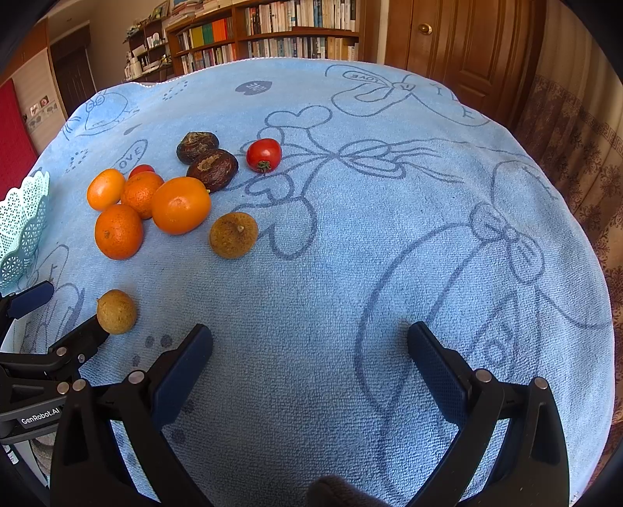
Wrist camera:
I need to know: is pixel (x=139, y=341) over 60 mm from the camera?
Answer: Yes.
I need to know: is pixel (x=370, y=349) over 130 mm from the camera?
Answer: No.
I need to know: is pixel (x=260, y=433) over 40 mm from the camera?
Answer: Yes.
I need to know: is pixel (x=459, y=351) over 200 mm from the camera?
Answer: No.
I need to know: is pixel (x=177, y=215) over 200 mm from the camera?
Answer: No.
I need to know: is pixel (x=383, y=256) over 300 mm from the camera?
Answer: No.
